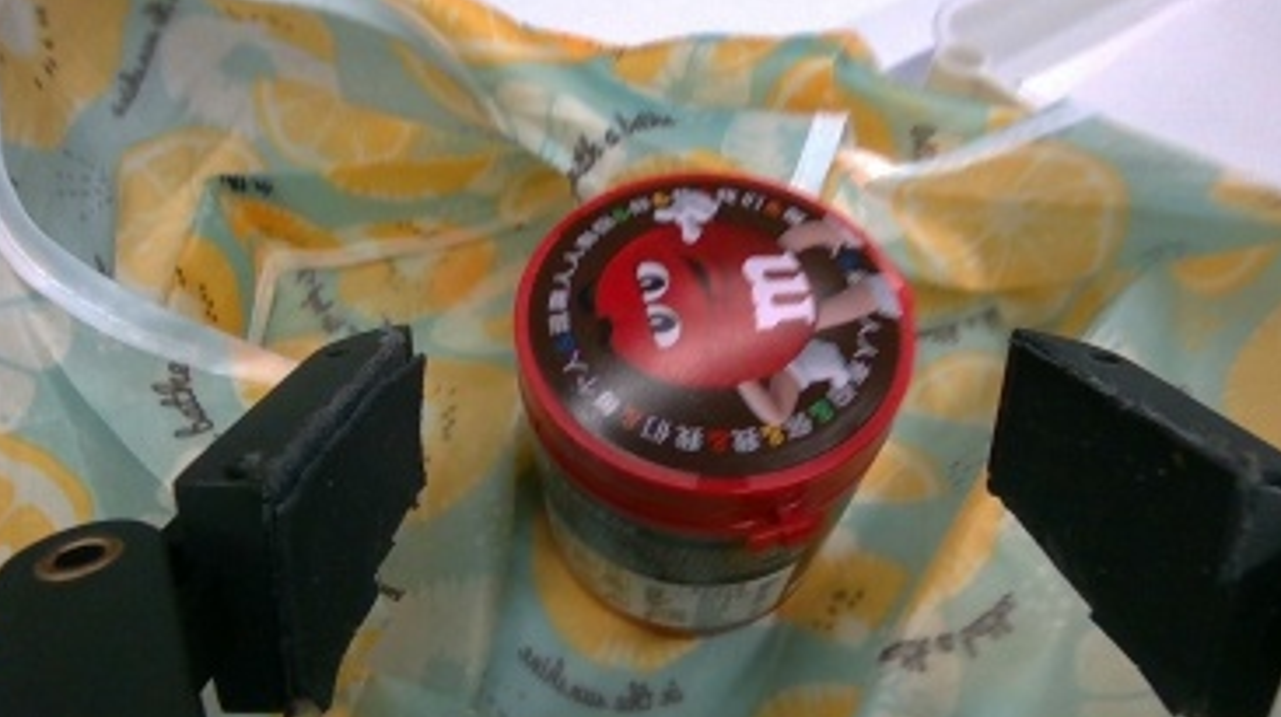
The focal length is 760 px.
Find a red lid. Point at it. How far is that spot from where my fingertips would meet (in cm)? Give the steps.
Where the fingertips would meet: pixel (705, 372), depth: about 11.4 cm
Red lid: pixel (715, 313), depth: about 11.9 cm
Forward = object depth - fingertip depth = 11.9 - 11.4 = 0.5 cm
Right of the fingertips: about 0.2 cm
Down from the fingertips: about -0.9 cm
Straight-line distance = sqrt(forward^2 + right^2 + down^2) = sqrt(0.5^2 + 0.2^2 + (-0.9)^2) = 1.0 cm
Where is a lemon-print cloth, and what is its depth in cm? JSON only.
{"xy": [281, 148], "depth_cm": 19.5}
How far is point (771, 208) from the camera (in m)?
0.135
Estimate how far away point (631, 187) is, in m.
0.138
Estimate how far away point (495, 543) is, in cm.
15.4
